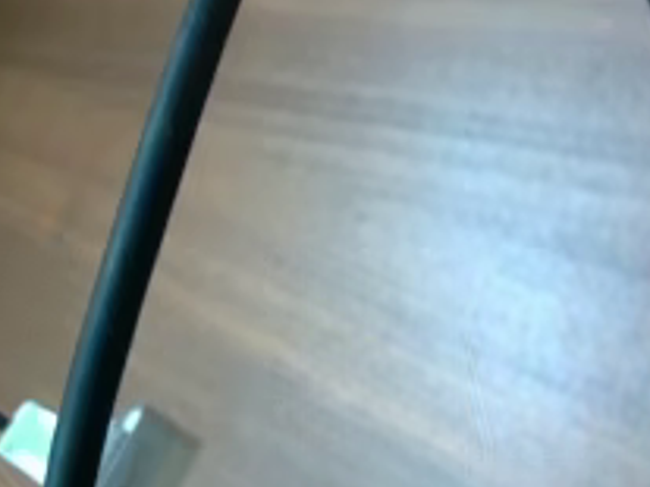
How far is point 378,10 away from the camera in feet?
1.824

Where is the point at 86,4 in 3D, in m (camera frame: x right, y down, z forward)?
(-0.169, -0.172, 0.711)

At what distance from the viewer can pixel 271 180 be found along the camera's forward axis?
56.4cm

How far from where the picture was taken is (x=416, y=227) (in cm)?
50.4

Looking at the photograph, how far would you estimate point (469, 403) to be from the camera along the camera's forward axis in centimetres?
46.4

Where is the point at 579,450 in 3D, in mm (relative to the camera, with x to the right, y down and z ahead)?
(93, 79, 433)

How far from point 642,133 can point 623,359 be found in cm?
9.3

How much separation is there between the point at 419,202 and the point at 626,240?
3.78 inches

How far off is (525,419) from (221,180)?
0.720 ft

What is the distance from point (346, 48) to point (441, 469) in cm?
22.5

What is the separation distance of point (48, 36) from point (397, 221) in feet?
1.149

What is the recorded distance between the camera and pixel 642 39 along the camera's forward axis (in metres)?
0.471

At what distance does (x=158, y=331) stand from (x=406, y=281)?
156mm

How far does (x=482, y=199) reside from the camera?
1.604 ft

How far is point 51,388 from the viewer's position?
61.5cm

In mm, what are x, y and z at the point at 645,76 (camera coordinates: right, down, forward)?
(126, -69, 465)

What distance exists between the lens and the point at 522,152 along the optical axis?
1.592 ft

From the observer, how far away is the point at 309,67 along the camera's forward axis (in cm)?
57.1
